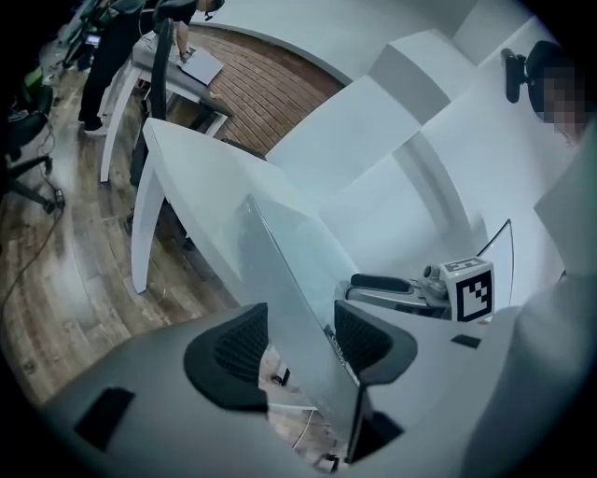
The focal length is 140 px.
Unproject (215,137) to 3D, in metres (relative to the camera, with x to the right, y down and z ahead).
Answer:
(-0.713, -0.825, 0.923)

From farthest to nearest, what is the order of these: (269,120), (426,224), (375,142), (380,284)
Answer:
1. (269,120)
2. (426,224)
3. (375,142)
4. (380,284)

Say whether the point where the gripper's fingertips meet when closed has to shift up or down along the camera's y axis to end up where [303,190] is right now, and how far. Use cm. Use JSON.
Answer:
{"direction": "up", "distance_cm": 28.5}

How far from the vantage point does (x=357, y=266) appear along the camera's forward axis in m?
0.910

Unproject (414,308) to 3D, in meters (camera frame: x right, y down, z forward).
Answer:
(0.133, 0.084, 0.127)

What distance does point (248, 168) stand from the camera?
0.338 meters

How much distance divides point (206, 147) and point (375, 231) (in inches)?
35.76

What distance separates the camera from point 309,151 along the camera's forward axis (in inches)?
25.08

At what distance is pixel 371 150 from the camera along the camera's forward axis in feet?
1.853

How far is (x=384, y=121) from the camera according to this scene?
50.8 cm

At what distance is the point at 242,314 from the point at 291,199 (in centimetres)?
46.6

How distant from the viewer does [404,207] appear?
0.746 meters

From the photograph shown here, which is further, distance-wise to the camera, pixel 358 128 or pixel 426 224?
pixel 426 224

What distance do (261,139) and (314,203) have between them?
643mm

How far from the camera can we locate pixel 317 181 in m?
0.665

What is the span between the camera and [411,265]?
815 millimetres

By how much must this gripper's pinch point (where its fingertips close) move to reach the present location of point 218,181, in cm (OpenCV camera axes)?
(-14.4, -14.5, 9.6)

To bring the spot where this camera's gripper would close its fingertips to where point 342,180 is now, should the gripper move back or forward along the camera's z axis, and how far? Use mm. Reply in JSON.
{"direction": "forward", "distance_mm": 525}

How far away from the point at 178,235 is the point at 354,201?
117.4 centimetres

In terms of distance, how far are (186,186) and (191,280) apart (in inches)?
32.75

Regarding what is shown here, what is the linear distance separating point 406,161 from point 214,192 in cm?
98.7

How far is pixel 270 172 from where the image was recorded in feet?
1.591

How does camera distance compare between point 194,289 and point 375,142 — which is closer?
point 375,142

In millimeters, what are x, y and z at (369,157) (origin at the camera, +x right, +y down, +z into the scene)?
(328, -375, 576)

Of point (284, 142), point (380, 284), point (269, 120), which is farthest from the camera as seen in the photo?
point (269, 120)

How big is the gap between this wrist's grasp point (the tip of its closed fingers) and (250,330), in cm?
5.5

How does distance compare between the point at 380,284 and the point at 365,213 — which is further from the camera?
the point at 365,213
